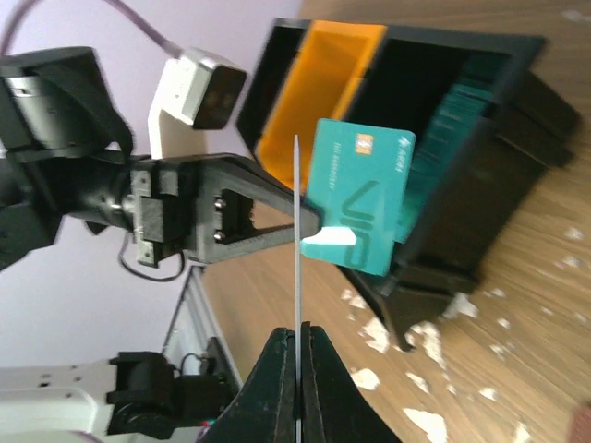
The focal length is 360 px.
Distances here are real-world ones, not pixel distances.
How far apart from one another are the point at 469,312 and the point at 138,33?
592 millimetres

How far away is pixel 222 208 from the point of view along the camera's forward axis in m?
0.230

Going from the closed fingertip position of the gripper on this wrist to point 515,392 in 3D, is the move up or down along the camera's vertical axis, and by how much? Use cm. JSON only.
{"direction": "down", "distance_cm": 6.2}

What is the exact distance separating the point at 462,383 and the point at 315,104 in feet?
0.924

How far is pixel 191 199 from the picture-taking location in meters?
0.229

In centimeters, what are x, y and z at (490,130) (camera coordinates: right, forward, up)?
(8.9, 16.5, 4.3)

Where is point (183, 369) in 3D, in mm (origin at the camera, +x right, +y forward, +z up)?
(-202, 638, -261)

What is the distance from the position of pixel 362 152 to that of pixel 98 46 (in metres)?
0.524

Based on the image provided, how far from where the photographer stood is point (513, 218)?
0.730 ft

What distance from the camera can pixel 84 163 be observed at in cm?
26.1

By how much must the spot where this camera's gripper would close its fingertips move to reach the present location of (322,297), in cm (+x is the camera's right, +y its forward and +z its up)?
(2.5, 26.9, -4.2)

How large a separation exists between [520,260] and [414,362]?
102 millimetres

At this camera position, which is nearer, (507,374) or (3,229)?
(507,374)

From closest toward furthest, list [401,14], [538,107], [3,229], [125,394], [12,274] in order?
[538,107] < [3,229] < [401,14] < [125,394] < [12,274]

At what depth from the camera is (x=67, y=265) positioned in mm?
639

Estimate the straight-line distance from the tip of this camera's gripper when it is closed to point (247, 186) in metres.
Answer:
0.140

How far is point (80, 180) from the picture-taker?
0.260 metres

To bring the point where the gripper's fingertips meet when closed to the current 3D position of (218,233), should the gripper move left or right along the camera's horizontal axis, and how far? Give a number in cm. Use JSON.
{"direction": "left", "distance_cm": 5.1}

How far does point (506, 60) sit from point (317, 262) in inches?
10.22

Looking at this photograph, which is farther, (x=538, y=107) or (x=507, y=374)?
(x=507, y=374)

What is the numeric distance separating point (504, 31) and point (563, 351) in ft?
0.712

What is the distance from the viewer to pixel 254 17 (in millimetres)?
607

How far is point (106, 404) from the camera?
37.8 cm

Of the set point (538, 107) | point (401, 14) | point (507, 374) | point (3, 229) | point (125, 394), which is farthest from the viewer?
point (125, 394)

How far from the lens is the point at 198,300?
67.0 centimetres

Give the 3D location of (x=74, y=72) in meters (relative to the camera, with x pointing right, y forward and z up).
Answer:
(-0.137, 0.219, 0.093)

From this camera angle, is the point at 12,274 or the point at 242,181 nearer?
the point at 242,181
